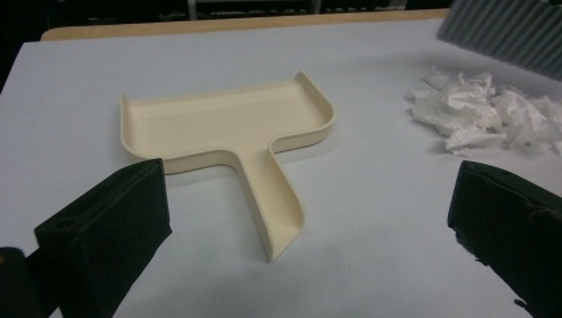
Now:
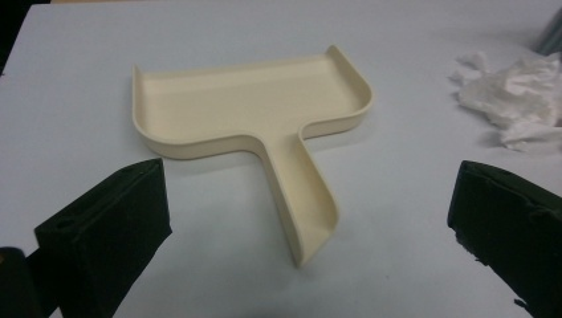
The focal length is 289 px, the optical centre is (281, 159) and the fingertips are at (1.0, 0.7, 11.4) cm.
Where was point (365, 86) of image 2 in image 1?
[328, 105]
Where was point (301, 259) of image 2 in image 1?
[272, 254]
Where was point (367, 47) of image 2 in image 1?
[332, 72]
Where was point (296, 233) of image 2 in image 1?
[267, 232]
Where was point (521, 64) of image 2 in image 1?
[459, 83]
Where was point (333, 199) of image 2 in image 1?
[299, 202]
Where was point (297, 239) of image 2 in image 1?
[268, 236]
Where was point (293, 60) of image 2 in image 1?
[265, 85]
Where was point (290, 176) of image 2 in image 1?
[262, 185]
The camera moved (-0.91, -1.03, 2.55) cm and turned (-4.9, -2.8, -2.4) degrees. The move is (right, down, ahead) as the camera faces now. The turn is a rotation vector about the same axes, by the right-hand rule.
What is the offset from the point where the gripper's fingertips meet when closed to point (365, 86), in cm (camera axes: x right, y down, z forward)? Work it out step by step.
Match in image 1: (328, 105)
Lens distortion: small
Corrected for the turn = (328, 105) rotated by (4.9, 2.8, 2.4) degrees = (347, 81)
Parallax in x = 347 - 365 = -18 px
Pixels from centre = 347 - 281 = 66 px
Depth = (focal length · move right - pixels from centre · move ahead) / parallax = (289 · (-0.91) - 66 · 2.55) / (-18) = (-262.99 - 168.3) / (-18) = -431.29 / (-18) = 24.0 cm
Right of the camera = (x - centre x) · depth / focal length = (365 - 281) · 24.0 / 289 = 7.0 cm
Down from the camera = (y - centre y) · depth / focal length = (86 - 159) · 24.0 / 289 = -6.1 cm
Offset = (right, down, depth) - fingertips = (7.0, -6.1, 24.0) - (1.0, 0.7, 11.4) = (6.0, -6.8, 12.6) cm
Is that point where the fingertips would close? no
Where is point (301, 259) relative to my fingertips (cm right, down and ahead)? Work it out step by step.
Match in image 1: (272, 254)
Lens distortion: small
Corrected for the turn = (272, 254) rotated by (4.9, 2.8, 2.4) degrees = (283, 227)
Parallax in y = 227 - 259 = -32 px
Pixels from centre = 227 - 159 = 68 px
Depth = (focal length · move down - pixels from centre · move ahead) / parallax = (289 · (-1.03) - 68 · 2.55) / (-32) = (-297.67 - 173.4) / (-32) = -471.07 / (-32) = 14.7 cm
Right of the camera = (x - centre x) · depth / focal length = (301 - 281) · 14.7 / 289 = 1.0 cm
Down from the camera = (y - centre y) · depth / focal length = (259 - 159) · 14.7 / 289 = 5.1 cm
Offset = (right, down, depth) - fingertips = (1.0, 5.1, 14.7) - (1.0, 0.7, 11.4) = (0.0, 4.4, 3.3) cm
Is that point where the fingertips would close? no
